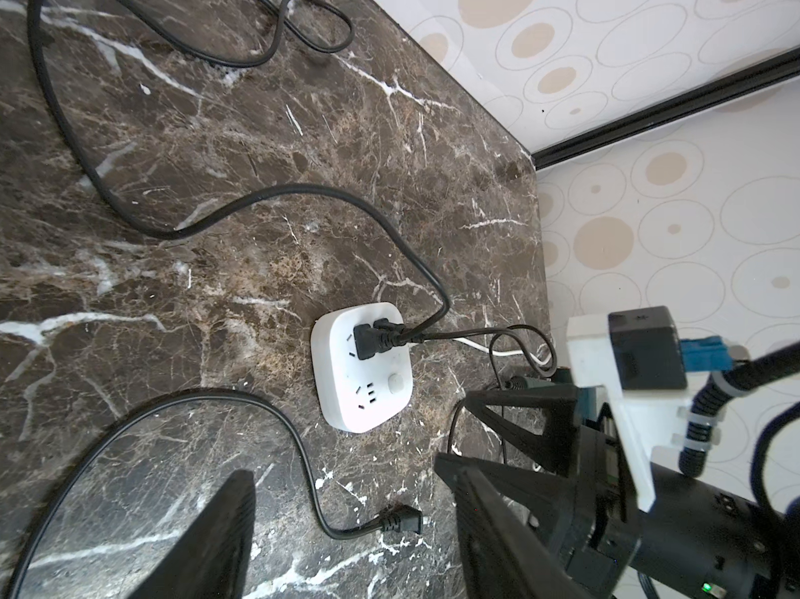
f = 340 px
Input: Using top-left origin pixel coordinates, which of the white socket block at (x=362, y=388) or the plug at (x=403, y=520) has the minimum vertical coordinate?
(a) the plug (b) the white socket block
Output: (b) the white socket block
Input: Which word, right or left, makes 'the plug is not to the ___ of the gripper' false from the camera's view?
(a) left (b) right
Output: (b) right
